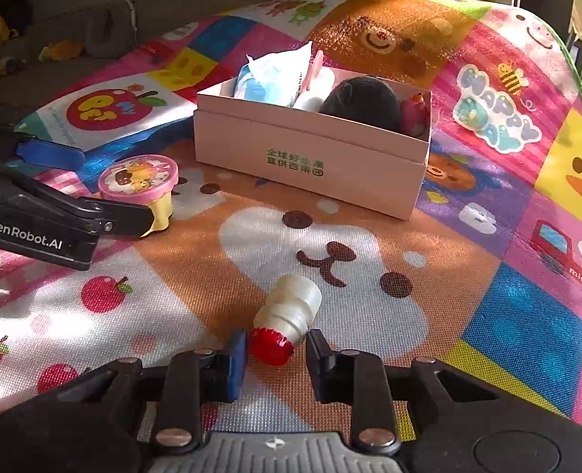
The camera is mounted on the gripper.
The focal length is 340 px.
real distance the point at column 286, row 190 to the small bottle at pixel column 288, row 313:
16.5 centimetres
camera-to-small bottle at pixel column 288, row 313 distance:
13.5 centimetres
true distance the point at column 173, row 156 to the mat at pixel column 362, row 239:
20.3 centimetres
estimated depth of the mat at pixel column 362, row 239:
24.3 centimetres
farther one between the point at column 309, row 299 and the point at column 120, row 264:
the point at column 120, row 264
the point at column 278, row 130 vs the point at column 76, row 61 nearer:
the point at column 278, row 130
